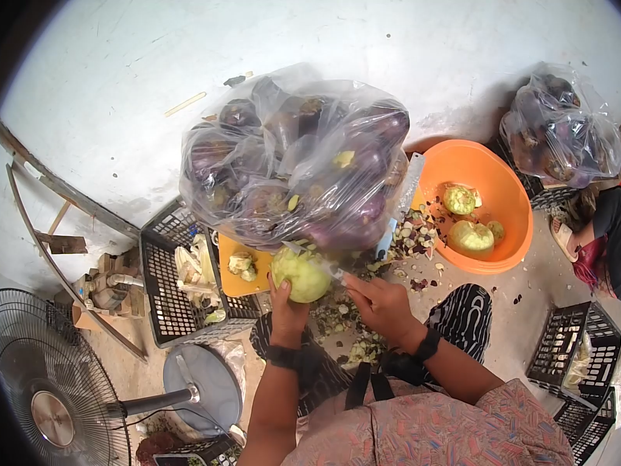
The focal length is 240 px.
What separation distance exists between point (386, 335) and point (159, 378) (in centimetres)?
108.6

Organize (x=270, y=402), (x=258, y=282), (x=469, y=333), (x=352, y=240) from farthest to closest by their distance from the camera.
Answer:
(x=258, y=282), (x=352, y=240), (x=469, y=333), (x=270, y=402)

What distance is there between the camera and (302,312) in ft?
1.382

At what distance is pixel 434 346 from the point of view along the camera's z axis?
0.297 m

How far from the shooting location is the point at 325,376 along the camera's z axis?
41.5cm

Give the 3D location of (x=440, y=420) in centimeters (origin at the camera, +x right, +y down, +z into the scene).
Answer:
(14.0, 21.3, 17.6)

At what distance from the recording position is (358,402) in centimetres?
32.4

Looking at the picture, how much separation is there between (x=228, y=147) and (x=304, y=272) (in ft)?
0.906

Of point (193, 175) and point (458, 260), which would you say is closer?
point (193, 175)

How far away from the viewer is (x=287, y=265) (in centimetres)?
37.5

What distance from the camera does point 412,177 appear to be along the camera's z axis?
1.993 ft

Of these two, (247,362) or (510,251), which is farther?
(247,362)

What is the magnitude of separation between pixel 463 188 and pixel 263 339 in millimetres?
865

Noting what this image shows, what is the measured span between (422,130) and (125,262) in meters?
1.574

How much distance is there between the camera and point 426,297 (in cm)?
75.8

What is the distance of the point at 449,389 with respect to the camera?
25.0 centimetres

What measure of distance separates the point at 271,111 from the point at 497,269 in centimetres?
76.2

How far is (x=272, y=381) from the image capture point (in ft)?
1.086

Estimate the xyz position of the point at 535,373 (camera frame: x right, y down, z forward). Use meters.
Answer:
(0.848, 0.536, 0.474)

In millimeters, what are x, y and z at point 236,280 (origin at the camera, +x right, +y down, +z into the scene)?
(-198, 122, 603)

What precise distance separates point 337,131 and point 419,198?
329mm

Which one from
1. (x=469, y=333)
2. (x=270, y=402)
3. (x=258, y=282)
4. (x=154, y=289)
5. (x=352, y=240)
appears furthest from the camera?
(x=154, y=289)

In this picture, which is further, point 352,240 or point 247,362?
point 247,362
